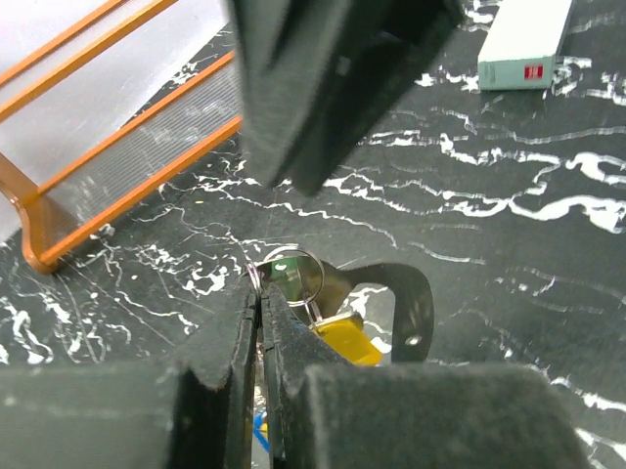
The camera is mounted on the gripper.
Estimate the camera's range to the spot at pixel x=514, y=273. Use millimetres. Approximately 279 mm
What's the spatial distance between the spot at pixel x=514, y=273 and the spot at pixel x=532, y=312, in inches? Approximately 1.1 in
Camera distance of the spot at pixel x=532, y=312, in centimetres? Approximately 26.0 cm
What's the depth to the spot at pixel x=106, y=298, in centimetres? Approximately 39.5 cm
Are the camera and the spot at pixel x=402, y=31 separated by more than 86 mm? Yep
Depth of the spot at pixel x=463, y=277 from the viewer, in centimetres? Approximately 28.8 cm
